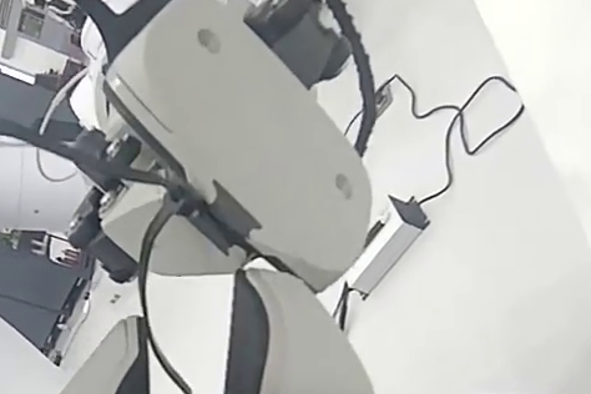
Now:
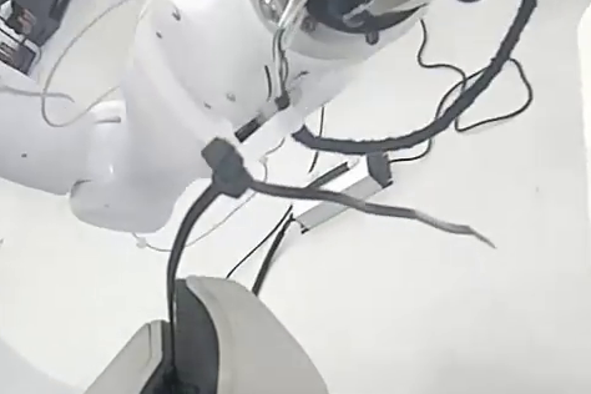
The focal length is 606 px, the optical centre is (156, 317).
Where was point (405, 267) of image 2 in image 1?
[477, 294]
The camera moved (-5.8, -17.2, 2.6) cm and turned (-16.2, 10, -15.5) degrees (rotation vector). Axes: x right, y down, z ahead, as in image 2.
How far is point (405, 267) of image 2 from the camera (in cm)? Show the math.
In image 1: (477, 294)
Lens distortion: small
Without the rotation = (477, 294) rotated by (16.2, -10, 15.5) degrees = (377, 197)
Shift in y = 197 - 267 = -70 px
Pixels from centre = 197 - 317 = -120 px
Depth = (focal length · move down - pixels from centre · move ahead) / shift = (606 · (-17.2) - (-120) · 2.6) / (-70) = (-10423.2 - (-312)) / (-70) = -10111.2 / (-70) = 144.4 cm
